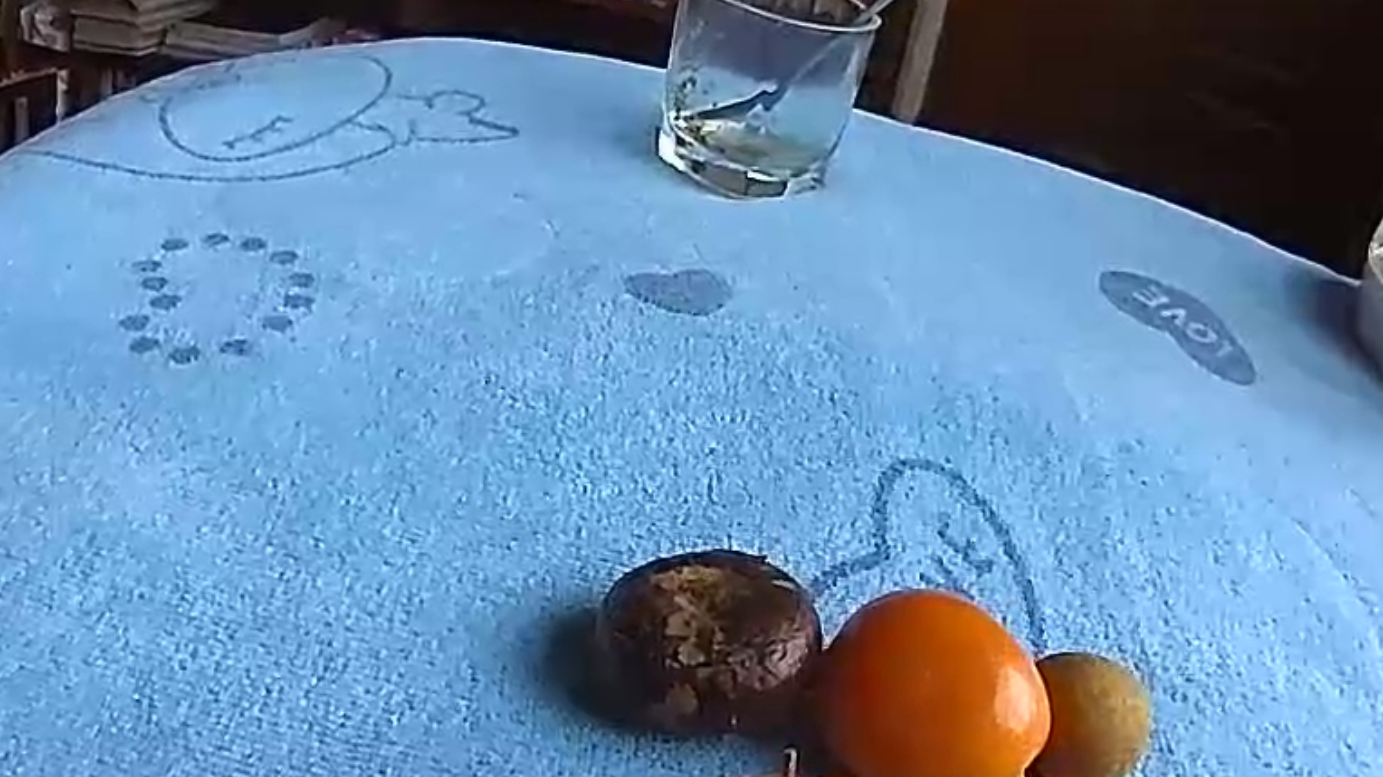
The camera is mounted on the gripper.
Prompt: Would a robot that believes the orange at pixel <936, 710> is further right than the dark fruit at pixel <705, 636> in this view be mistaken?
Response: no

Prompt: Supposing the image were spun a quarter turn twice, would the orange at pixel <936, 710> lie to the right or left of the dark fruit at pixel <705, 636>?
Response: left

